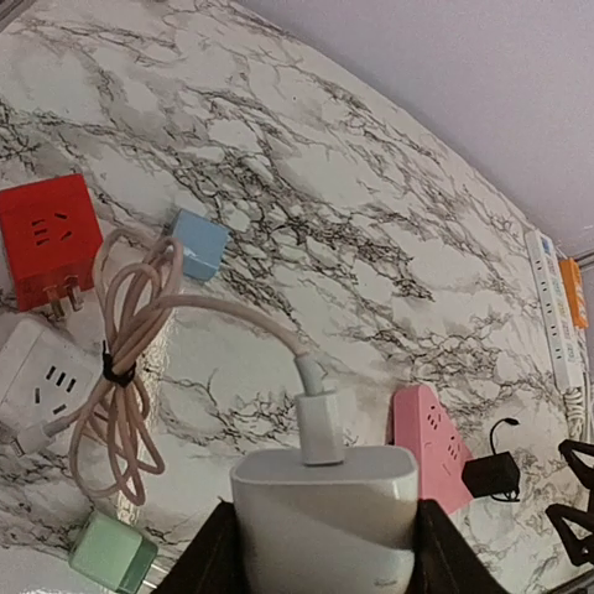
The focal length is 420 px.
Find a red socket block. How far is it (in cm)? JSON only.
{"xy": [46, 217], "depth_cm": 20.1}
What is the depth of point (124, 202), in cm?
29.5
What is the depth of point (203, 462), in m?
0.273
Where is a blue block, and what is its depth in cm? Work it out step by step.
Pixel: (202, 238)
Opposite edges: (186, 275), (205, 219)
Size in pixels = √((205 − 186)² + (275 − 219)²) = 59 px
Physical size ≈ 4.5 cm
Depth = focal length × physical size ÷ size in pixels = 420 × 4.5 ÷ 59 = 32.0 cm
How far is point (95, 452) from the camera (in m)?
0.232
